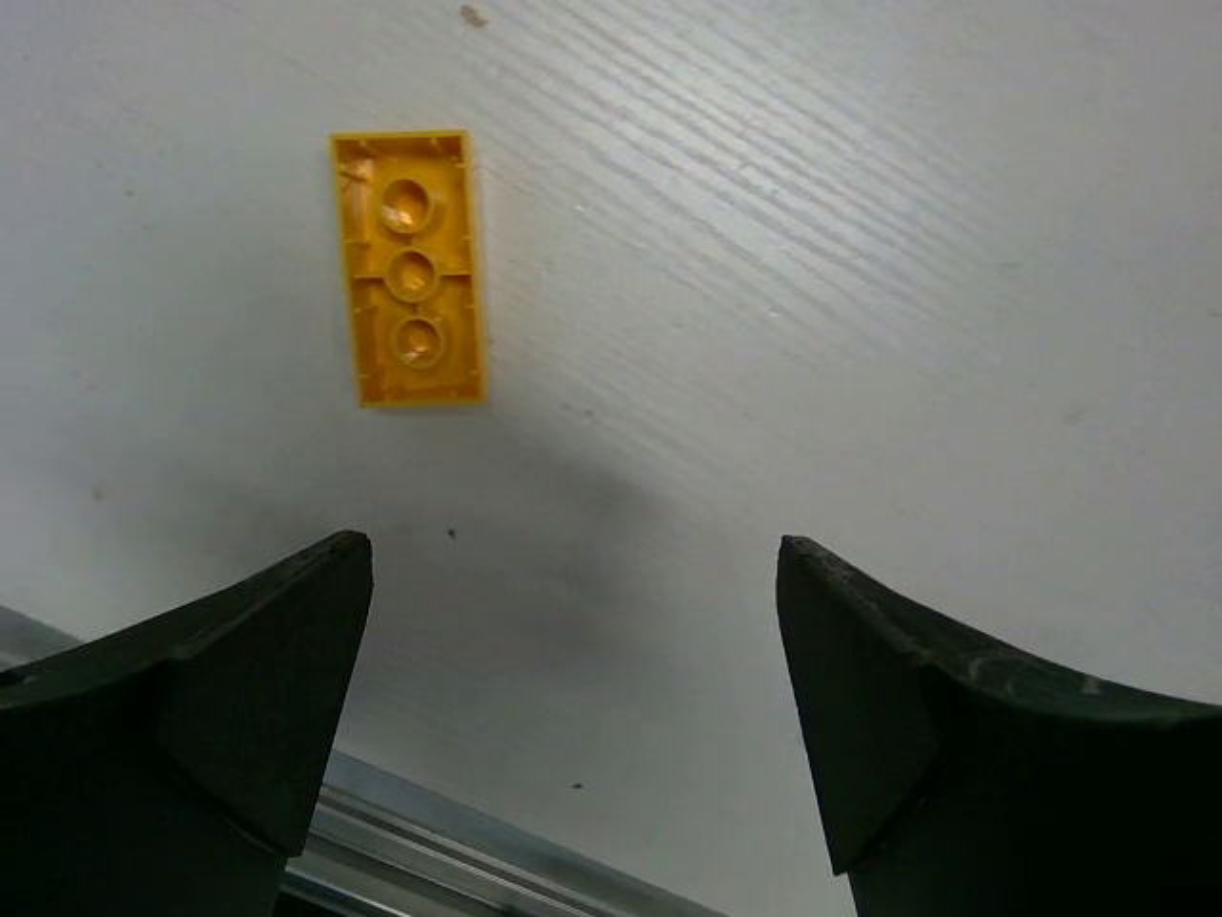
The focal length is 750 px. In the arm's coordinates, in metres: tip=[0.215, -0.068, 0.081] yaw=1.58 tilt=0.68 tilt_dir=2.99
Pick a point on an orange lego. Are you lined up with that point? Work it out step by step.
Orange lego: at (401, 182)
Spot straight below the gripper: (550, 472)
Error right in the image: about -0.034 m
Error up in the image: about 0.075 m
Image right, in the arm's axes = (cos(yaw), sin(yaw)) = (cos(1.58), sin(1.58)) = (-0.009, 1.000)
Image up, in the arm's axes = (-sin(yaw), cos(yaw)) = (-1.000, -0.009)
Move = error right * image right + error up * image up = -0.034 * (-0.009, 1.000) + 0.075 * (-1.000, -0.009) = (-0.075, -0.035) m
Goal = tip + move = (0.215, -0.068) + (-0.075, -0.035) = (0.140, -0.103) m
Distance to move = sqrt((-0.075)^2 + (-0.035)^2) = 0.083 m
Lined up (within 0.02 m)? 0.083 >= 0.02, so no
